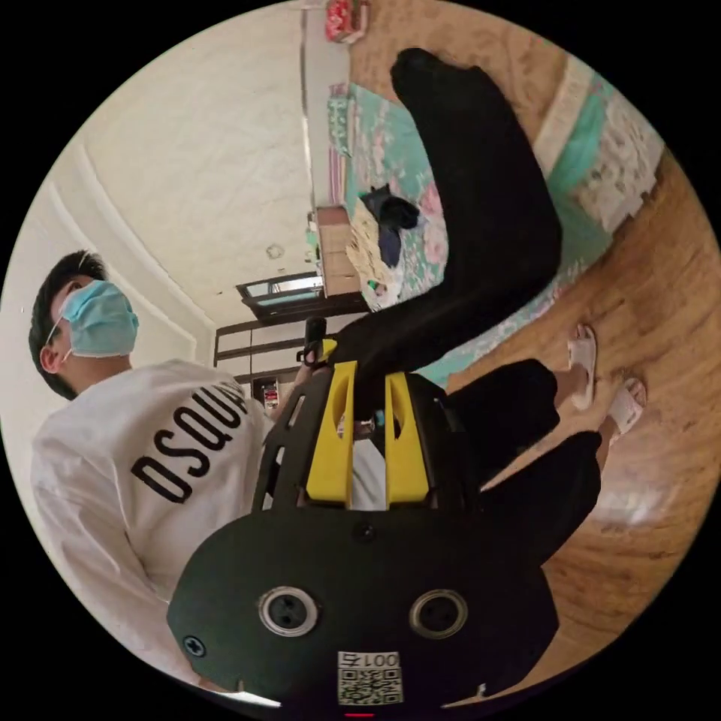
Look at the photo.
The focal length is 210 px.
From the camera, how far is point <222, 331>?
121.6 inches
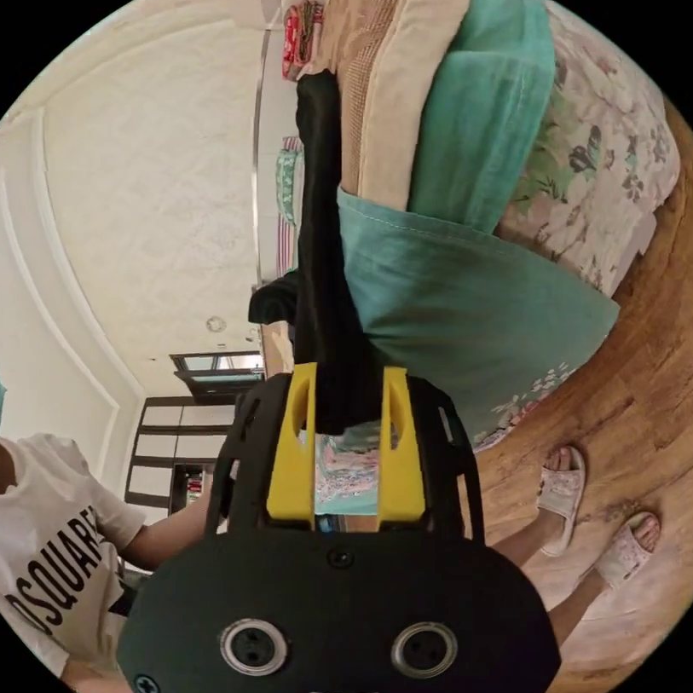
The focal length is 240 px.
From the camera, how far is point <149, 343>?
83.8 inches
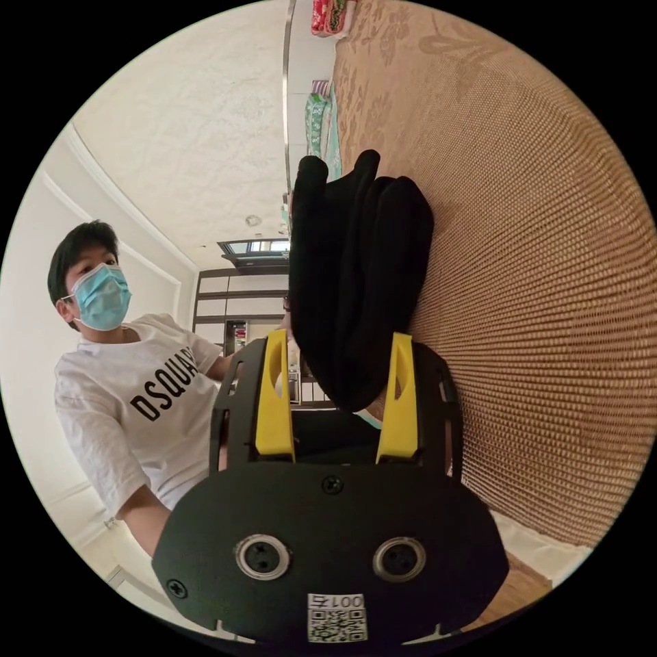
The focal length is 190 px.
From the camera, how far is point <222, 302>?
125.4 inches
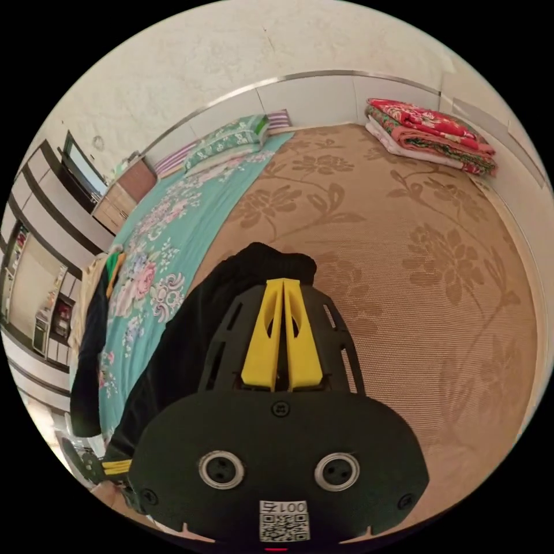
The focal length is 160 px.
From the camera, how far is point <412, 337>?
5.8 inches
